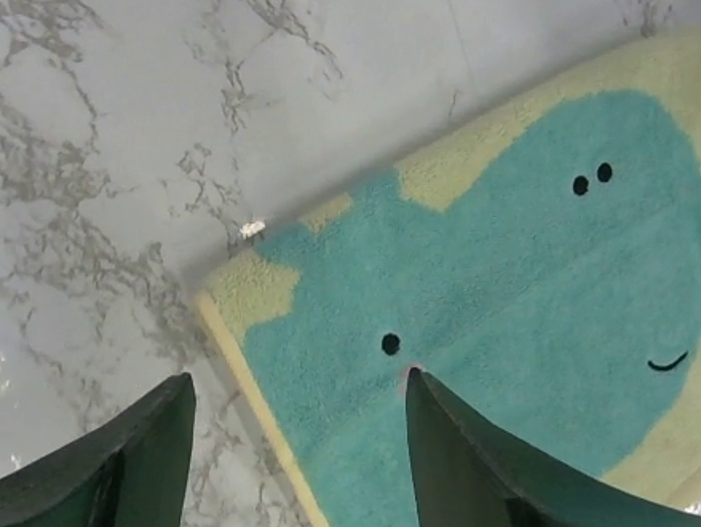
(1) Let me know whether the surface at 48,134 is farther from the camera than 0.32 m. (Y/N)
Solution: N
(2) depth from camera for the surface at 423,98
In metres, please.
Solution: 0.256 m
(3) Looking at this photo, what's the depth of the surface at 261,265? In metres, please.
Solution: 0.216 m
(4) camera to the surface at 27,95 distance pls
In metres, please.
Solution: 0.194 m
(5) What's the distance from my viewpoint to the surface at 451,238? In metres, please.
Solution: 0.260 m
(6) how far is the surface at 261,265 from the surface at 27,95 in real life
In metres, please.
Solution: 0.092 m
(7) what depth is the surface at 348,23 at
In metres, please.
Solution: 0.239 m
